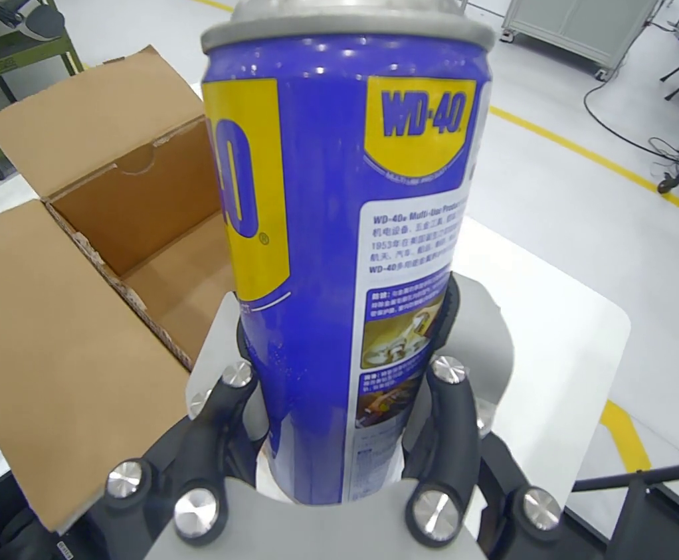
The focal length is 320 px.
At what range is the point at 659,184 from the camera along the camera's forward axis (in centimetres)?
172.6

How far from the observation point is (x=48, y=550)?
49.4 cm

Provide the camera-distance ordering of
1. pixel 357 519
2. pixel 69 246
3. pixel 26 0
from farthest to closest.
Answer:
pixel 26 0 > pixel 69 246 > pixel 357 519

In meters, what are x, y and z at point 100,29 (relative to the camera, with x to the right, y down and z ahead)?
(-1.970, -2.072, 2.476)

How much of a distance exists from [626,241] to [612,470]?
112.4cm

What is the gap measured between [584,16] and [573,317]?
3270 millimetres

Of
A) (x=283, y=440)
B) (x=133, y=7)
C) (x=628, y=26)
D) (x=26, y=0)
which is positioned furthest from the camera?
(x=133, y=7)

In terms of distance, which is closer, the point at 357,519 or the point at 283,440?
the point at 357,519

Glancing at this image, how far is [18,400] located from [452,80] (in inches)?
11.98

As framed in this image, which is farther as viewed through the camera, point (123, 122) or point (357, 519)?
point (123, 122)

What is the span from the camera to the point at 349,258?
0.067 metres

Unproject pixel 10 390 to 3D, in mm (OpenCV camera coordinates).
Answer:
(-232, 78, 199)

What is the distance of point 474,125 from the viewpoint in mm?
65

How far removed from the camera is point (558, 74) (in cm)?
256.8

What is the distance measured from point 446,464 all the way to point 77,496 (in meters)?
0.232

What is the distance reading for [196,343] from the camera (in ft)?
1.321

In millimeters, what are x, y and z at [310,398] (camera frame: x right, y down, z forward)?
(-9, 33, 86)

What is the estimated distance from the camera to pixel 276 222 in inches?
2.59

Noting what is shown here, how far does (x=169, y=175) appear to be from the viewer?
424mm

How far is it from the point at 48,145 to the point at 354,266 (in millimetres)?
454

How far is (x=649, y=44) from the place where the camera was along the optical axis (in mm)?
3324

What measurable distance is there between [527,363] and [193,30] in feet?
10.877
